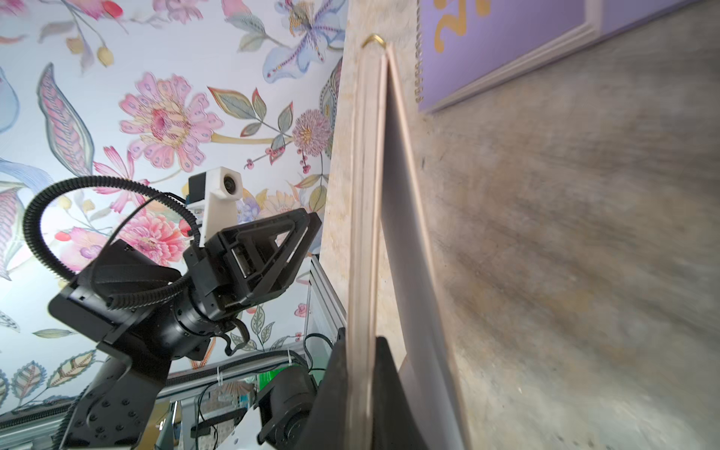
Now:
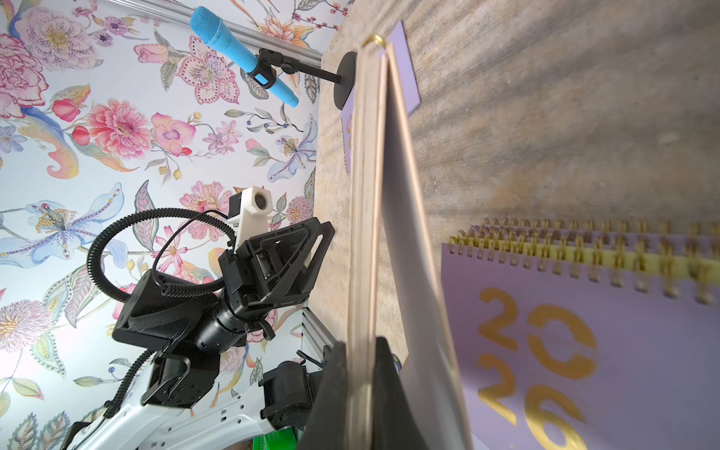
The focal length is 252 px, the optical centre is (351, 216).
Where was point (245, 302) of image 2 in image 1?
moved
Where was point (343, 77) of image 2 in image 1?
out of view
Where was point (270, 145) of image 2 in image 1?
[266, 11]
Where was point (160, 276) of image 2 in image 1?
moved
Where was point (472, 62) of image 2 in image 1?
out of view
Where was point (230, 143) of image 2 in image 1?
[194, 2]
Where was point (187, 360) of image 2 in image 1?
moved
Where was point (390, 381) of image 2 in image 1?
on the gripper
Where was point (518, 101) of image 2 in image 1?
out of view
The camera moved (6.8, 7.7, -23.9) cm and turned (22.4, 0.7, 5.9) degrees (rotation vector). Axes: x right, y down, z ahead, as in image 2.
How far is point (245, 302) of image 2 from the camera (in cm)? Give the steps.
In image 1: it moved, so can't triangulate
Depth ~ 24.0 cm
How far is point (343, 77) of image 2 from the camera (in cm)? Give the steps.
In image 1: out of view, so can't triangulate
Depth ~ 55.3 cm
